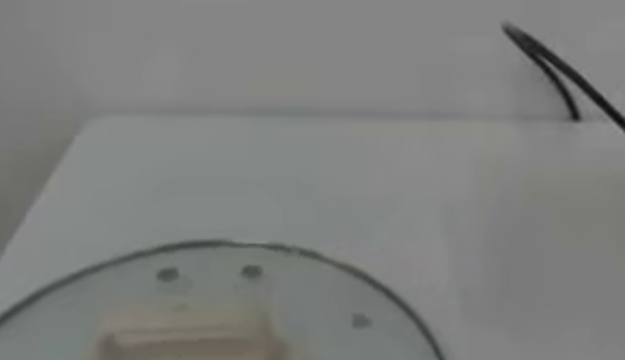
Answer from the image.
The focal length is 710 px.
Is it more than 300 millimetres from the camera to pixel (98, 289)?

Yes.

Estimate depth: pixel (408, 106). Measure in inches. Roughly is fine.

26 inches.

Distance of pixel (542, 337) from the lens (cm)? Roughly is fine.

42 centimetres.

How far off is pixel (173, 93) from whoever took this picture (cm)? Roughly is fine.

67 centimetres.

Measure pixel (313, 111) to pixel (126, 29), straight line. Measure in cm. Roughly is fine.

17 centimetres.

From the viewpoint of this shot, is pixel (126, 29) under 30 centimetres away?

No.

